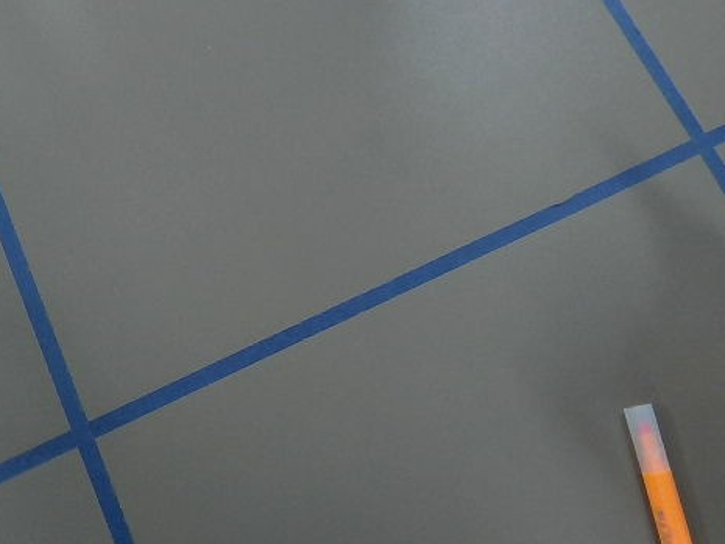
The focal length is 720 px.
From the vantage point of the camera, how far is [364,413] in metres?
0.41

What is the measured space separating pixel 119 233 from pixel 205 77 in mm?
110

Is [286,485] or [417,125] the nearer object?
[286,485]

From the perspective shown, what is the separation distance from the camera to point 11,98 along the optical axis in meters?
0.44

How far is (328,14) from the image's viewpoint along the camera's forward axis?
0.45 metres

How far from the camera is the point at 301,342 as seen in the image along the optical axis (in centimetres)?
41.8

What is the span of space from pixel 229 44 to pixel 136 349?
0.644 ft

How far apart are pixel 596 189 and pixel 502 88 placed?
0.278 ft

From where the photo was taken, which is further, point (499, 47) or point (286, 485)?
point (499, 47)

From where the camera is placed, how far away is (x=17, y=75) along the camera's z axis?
0.45 meters

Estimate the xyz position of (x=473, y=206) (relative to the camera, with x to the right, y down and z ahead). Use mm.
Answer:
(66, -39, 433)

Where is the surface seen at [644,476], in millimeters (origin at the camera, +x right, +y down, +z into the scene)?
(154, 111, 397)

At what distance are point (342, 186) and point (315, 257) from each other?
0.153ft

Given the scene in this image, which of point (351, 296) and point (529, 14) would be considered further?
point (529, 14)

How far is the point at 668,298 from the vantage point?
423mm

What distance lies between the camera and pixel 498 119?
44.2 cm

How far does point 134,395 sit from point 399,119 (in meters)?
0.23

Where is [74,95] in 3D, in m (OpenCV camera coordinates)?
(-0.178, -0.109, 0.444)

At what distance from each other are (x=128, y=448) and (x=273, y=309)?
11.1 cm

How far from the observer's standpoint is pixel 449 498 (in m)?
0.40

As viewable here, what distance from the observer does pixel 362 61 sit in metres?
0.45
